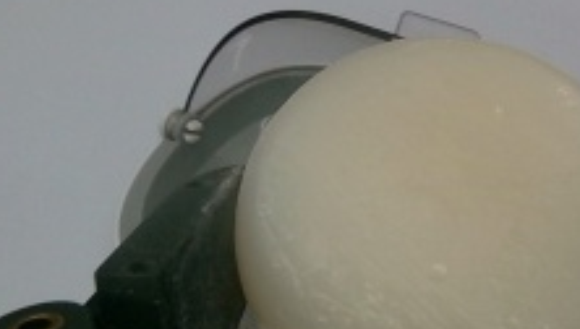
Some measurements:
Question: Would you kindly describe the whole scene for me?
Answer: A pale, smooth, rounded object takes up much of the view and partly hides a dark green device behind it. The device has a grey rounded part and a transparent curved piece with a dark edge, held by a screw. The background is a plain, dim grey surface.

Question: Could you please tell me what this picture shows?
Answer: A large, smooth, cream-coloured rounded object fills the right side, in front of a dark green mechanical part with a clear curved shield, against a plain grey background.

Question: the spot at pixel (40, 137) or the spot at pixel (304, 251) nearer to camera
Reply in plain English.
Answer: In this photo, of the spot at pixel (40, 137) and the spot at pixel (304, 251), the one closer to the camera is the spot at pixel (304, 251).

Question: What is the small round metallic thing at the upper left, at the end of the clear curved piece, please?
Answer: A slotted screw

